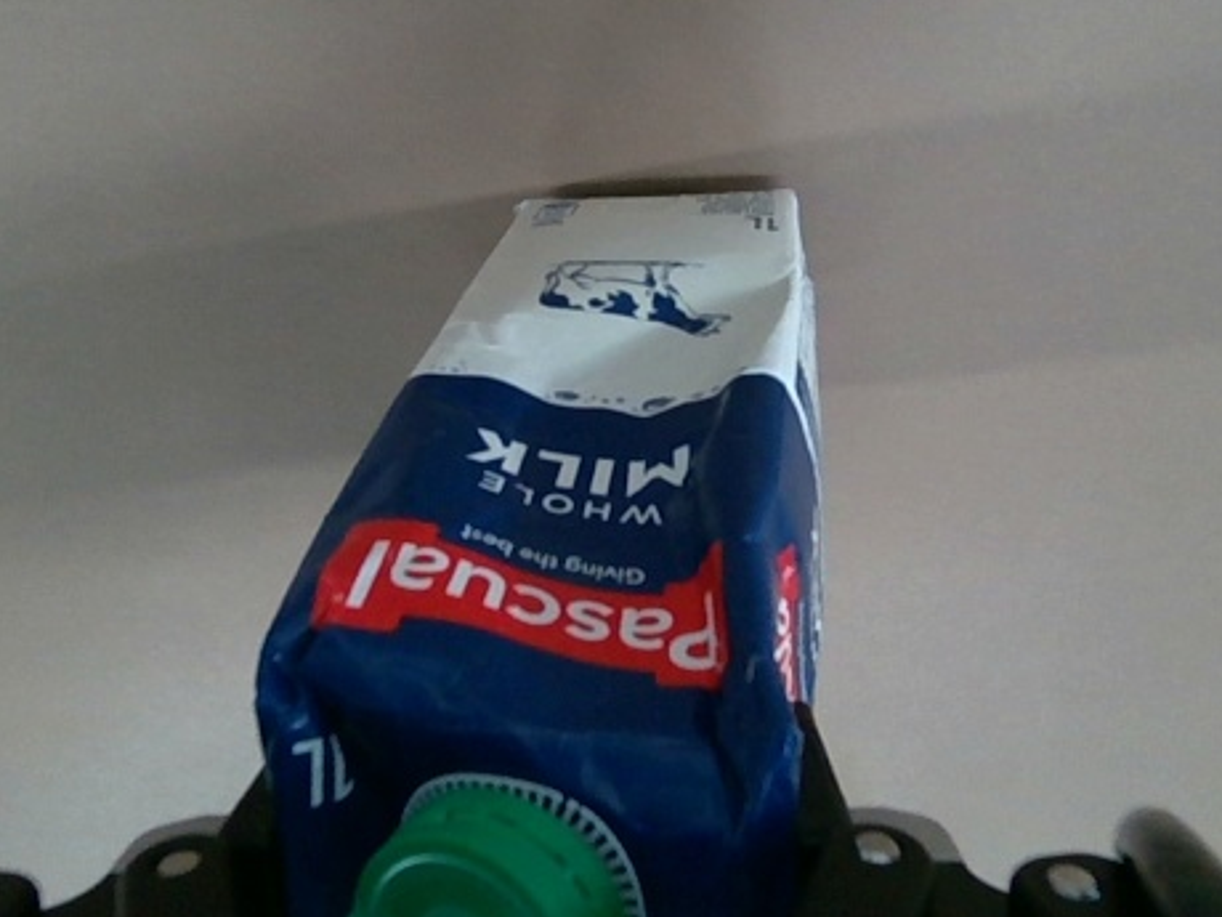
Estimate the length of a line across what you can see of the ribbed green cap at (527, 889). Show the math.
Physical size ≈ 3.0 cm
Opposite edges: (357, 889), (638, 889)
Apparent size = 638 − 357 = 281 px
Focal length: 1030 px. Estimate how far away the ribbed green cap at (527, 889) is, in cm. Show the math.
Distance = focal length × physical size / apparent size = 1030 × 3.0 / 281 = 11.0 cm
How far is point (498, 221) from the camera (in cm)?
29.1
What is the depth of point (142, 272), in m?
0.305
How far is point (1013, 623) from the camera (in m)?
0.377
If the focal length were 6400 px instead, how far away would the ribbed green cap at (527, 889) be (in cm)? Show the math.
Distance = focal length × physical size / apparent size = 6400 × 3.0 / 281 = 68.3 cm
